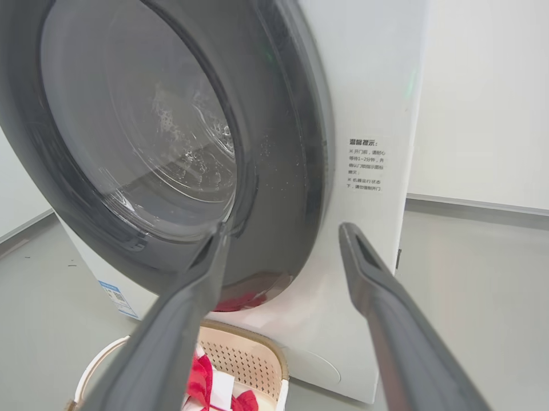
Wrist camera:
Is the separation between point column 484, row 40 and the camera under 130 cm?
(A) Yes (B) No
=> (A)
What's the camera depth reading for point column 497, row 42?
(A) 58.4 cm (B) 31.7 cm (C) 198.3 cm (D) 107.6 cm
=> (A)
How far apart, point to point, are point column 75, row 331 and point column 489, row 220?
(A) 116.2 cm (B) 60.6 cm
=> (A)
